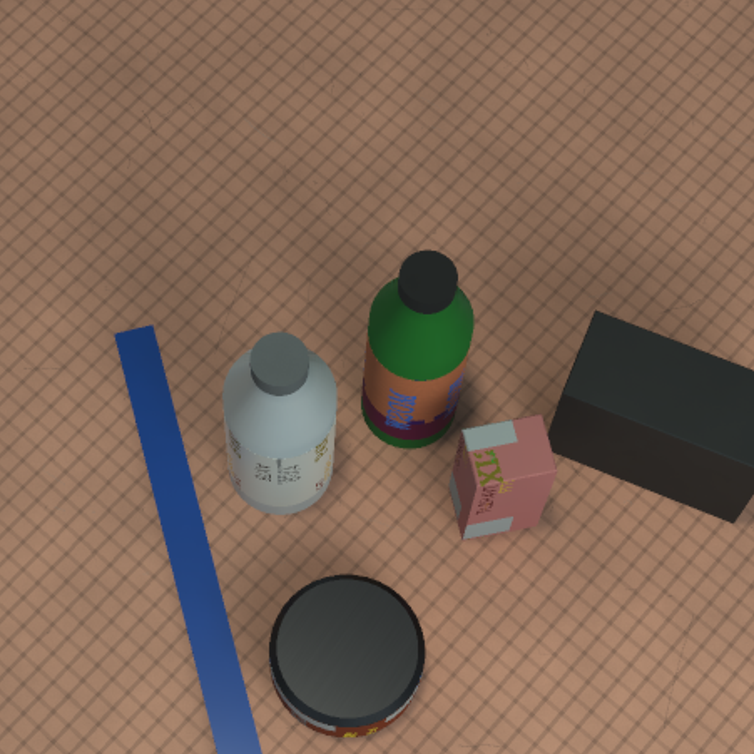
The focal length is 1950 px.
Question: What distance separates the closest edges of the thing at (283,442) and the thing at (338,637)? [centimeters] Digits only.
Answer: 5.0

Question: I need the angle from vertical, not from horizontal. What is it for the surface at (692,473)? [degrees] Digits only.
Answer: 0

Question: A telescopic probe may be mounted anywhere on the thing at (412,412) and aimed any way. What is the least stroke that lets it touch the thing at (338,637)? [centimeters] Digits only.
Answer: 9.0

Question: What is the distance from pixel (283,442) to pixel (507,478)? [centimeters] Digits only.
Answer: 12.1

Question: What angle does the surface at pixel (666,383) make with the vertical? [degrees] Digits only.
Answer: 90

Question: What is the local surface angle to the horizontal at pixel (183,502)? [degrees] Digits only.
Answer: 0

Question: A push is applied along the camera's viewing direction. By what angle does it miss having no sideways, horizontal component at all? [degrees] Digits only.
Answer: 22

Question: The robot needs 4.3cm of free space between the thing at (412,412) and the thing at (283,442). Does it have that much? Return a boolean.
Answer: False

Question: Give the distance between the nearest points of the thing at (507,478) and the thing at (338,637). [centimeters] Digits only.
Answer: 5.6

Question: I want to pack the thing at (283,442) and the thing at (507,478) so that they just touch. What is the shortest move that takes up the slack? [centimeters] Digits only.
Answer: 6.8

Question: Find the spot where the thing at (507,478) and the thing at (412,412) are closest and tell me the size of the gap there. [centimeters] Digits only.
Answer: 2.8

